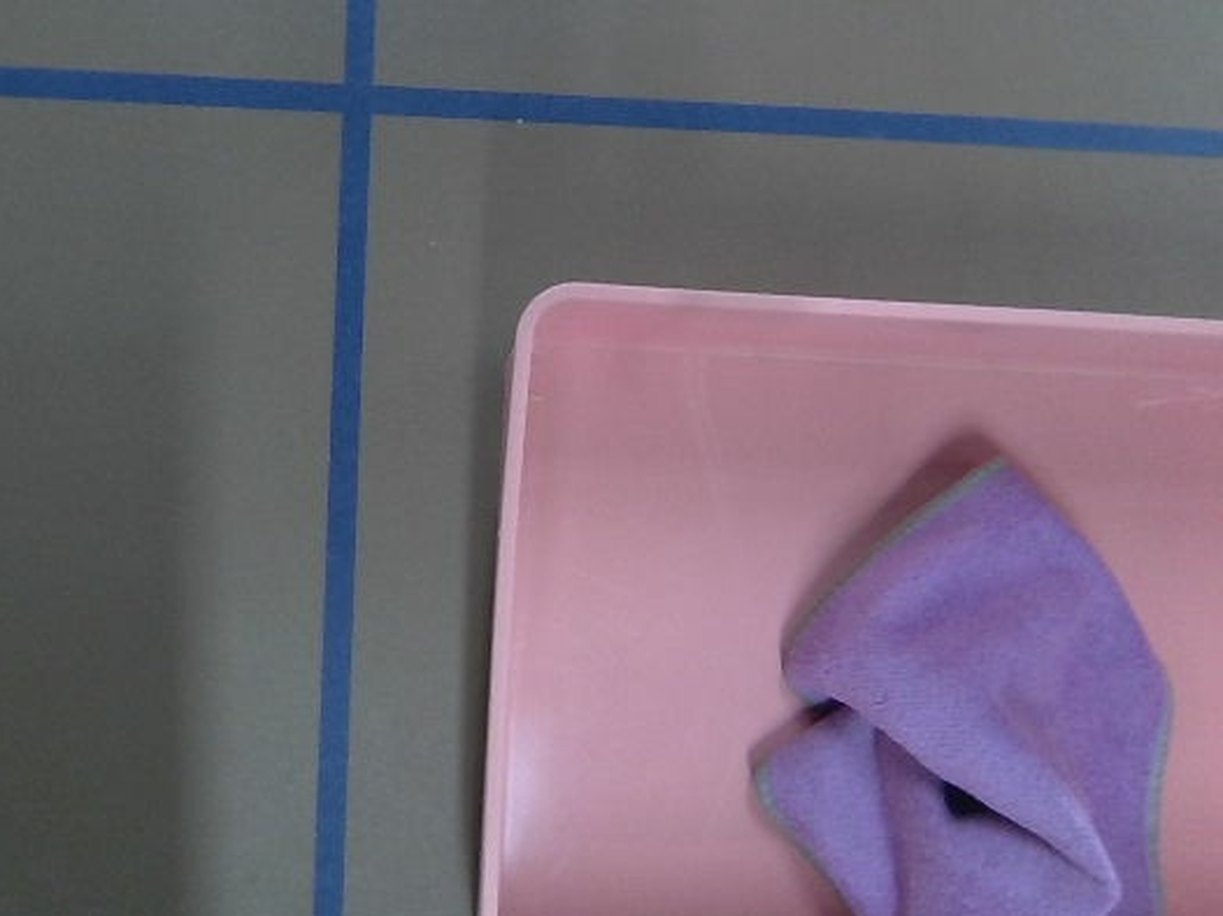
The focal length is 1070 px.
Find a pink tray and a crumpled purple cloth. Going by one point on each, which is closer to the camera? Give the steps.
Pink tray: at (619, 510), depth ≈ 37.5 cm
Crumpled purple cloth: at (982, 710), depth ≈ 32.2 cm
Depths: 32.2 < 37.5
Closer: crumpled purple cloth
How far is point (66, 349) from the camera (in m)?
0.362
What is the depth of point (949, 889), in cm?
33.3
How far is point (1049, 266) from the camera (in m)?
0.393
